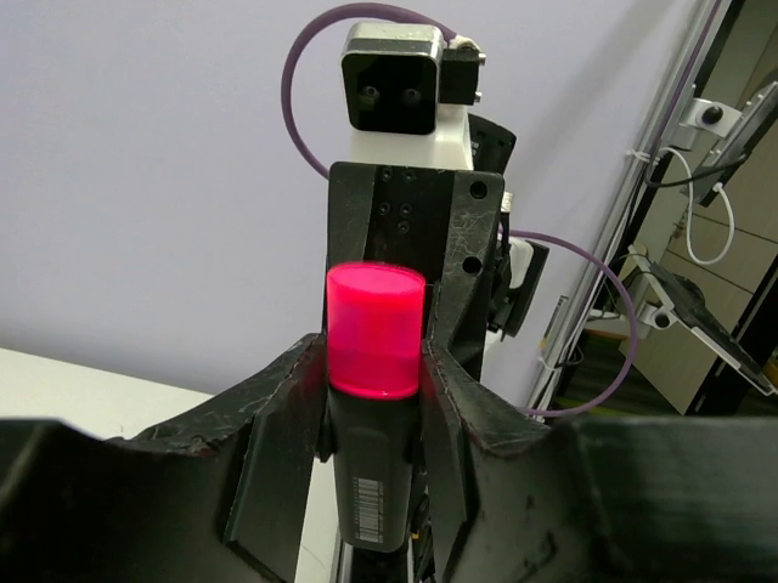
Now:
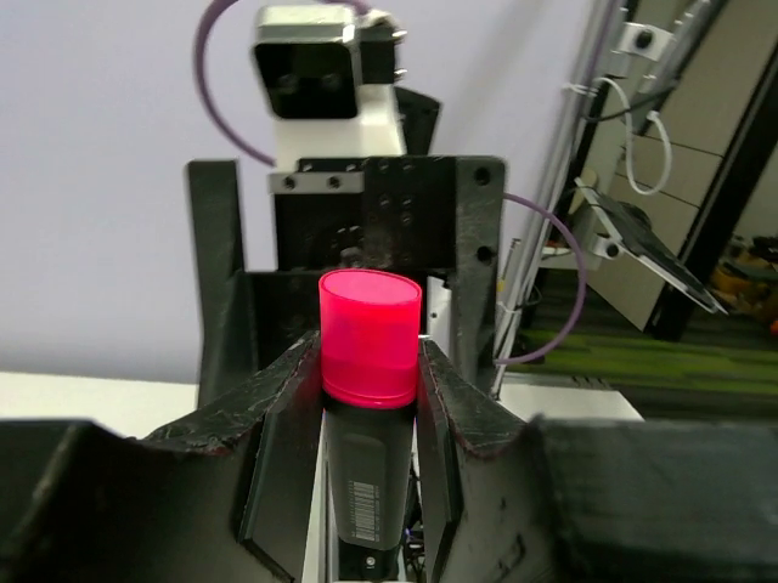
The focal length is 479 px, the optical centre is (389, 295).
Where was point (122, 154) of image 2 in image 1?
[200, 171]
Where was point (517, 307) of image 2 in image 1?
[557, 365]
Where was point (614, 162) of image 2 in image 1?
[666, 239]
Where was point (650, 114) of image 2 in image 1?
[716, 186]
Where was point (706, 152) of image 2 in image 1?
[765, 239]
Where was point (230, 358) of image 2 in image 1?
moved
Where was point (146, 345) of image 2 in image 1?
[189, 353]
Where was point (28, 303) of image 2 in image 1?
[91, 297]
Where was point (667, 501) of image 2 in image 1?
on the gripper
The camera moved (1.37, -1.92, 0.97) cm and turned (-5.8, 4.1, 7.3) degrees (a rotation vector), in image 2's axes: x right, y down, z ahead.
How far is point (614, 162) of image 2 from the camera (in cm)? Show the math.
In image 1: (666, 239)
Lens distortion: small
Without the rotation = (666, 239) rotated by (5.8, -4.1, -7.3) degrees = (615, 160)
Disparity in y = 160 - 162 = -2 px, too small to triangulate
Estimated depth ~ 345.3 cm
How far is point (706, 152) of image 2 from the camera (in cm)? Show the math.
In image 1: (765, 239)
Lens distortion: small
Without the rotation = (765, 239) rotated by (5.8, -4.1, -7.3) degrees = (707, 149)
Disparity in y = 149 - 152 = -3 px, too small to triangulate
Estimated depth ~ 272.3 cm
